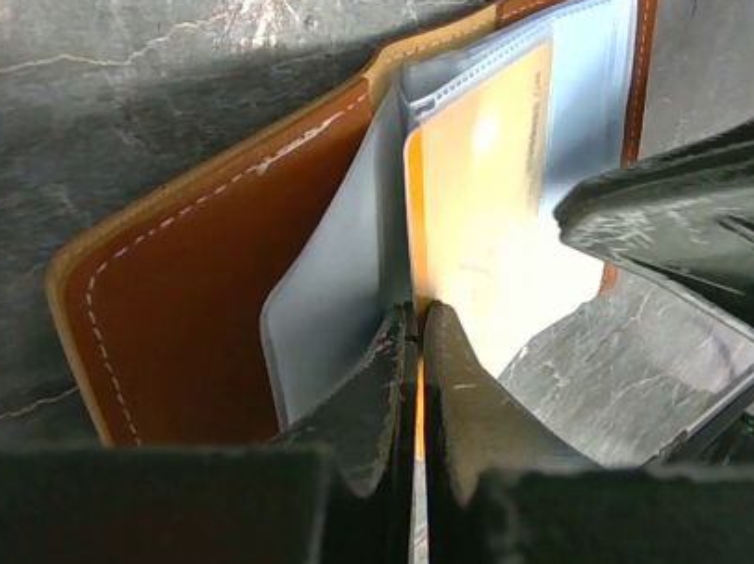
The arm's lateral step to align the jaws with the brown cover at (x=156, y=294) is 4 centimeters to the left.
